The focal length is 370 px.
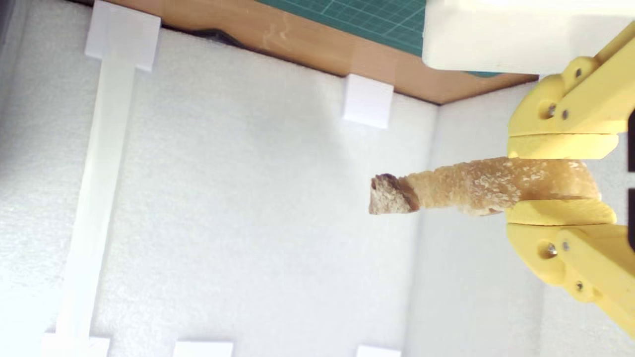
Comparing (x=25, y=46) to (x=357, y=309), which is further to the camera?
(x=357, y=309)

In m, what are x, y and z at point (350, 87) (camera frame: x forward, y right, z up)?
(0.537, 0.064, 0.146)

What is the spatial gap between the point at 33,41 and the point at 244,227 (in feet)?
1.06

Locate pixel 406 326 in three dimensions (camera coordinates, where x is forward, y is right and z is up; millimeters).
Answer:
(596, 158, -221)

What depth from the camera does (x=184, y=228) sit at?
47.4cm

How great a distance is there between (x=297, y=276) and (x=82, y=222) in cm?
27.8

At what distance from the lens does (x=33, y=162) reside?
0.42 meters

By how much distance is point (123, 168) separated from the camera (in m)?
0.45

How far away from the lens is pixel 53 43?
422 millimetres

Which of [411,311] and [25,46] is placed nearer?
[25,46]

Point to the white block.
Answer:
(515, 34)

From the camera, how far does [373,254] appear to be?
57.0 cm

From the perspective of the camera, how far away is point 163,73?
46.2 centimetres

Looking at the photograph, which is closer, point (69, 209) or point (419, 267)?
point (69, 209)

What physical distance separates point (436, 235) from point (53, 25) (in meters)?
0.57

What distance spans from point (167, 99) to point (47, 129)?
134 millimetres

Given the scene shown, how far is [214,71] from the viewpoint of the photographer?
1.581ft

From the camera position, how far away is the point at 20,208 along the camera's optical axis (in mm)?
415
